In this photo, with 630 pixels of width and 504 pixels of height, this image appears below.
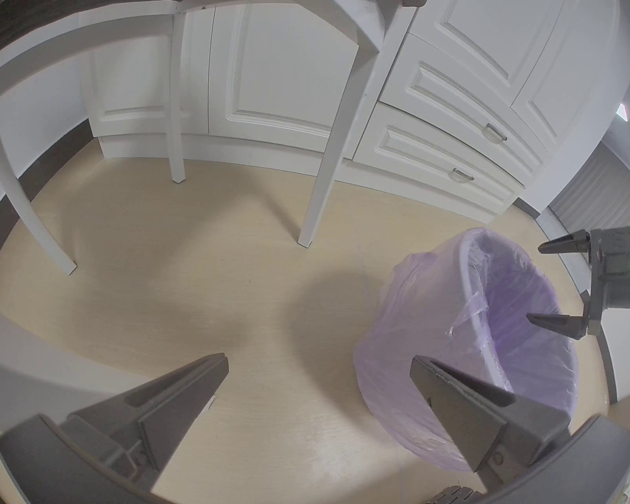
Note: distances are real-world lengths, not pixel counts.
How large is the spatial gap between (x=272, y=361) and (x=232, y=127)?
0.533 m

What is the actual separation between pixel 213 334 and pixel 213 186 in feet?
1.192

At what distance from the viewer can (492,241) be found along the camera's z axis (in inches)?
7.60

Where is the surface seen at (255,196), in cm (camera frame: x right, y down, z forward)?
(-14.7, -13.8, 48.3)

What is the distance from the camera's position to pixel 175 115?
0.326 m

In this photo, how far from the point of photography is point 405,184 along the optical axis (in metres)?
0.637

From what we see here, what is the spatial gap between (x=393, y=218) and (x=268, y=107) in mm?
455

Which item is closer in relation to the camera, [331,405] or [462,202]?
[331,405]

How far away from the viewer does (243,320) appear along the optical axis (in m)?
0.299

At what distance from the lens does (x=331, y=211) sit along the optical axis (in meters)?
0.523

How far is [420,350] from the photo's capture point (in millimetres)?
131

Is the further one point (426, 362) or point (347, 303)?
point (347, 303)

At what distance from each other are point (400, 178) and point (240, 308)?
60.6 centimetres

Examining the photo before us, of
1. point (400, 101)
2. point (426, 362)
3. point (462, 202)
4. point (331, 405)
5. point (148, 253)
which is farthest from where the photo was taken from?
point (462, 202)

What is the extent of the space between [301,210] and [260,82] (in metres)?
0.321

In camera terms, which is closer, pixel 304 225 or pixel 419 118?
pixel 304 225

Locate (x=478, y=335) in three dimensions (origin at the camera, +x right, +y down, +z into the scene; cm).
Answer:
(9.5, 4.8, 9.2)

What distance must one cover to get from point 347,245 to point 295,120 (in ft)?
1.118

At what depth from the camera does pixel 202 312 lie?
0.287 m

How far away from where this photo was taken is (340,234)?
47.7cm

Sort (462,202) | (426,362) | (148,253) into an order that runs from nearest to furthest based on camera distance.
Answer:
(426,362) → (148,253) → (462,202)

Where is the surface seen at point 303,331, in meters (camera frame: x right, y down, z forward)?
(-0.019, 0.128, 0.314)

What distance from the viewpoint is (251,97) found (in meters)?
0.401
